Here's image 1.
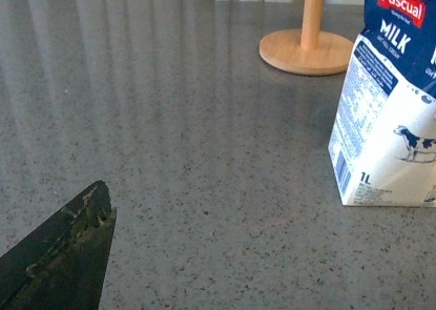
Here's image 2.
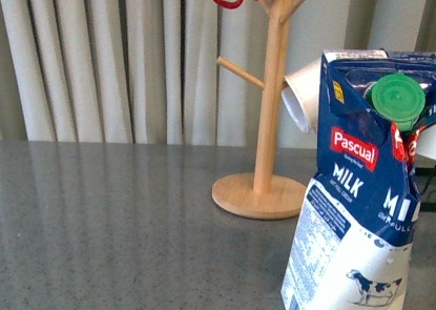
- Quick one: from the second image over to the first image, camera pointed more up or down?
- down
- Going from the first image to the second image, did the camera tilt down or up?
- up
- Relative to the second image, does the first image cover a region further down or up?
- down
